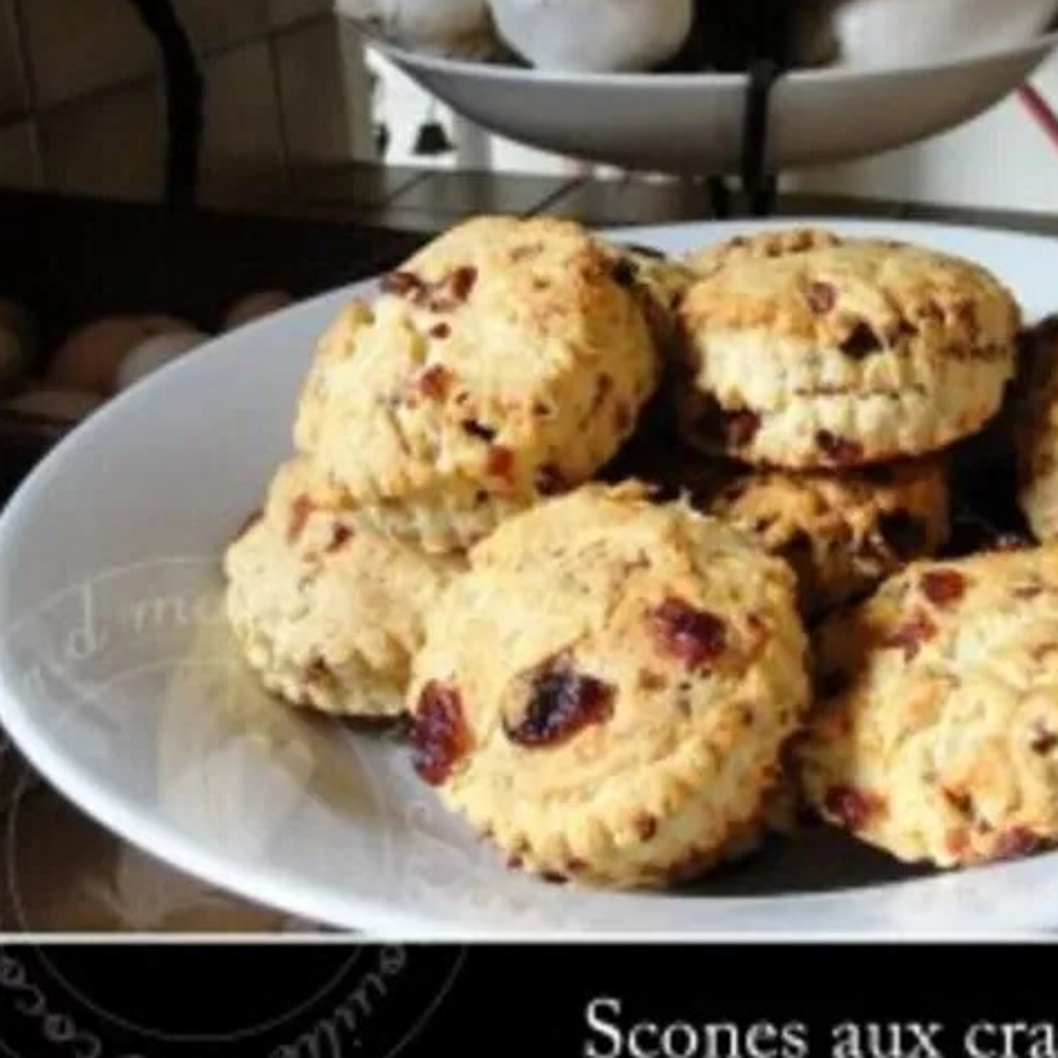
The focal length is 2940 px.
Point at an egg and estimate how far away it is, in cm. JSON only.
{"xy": [106, 350], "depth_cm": 91.4}
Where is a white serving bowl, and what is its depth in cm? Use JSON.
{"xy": [721, 101], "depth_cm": 87.5}
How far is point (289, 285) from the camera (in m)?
0.939
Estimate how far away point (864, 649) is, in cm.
74.0
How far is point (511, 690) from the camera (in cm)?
72.2
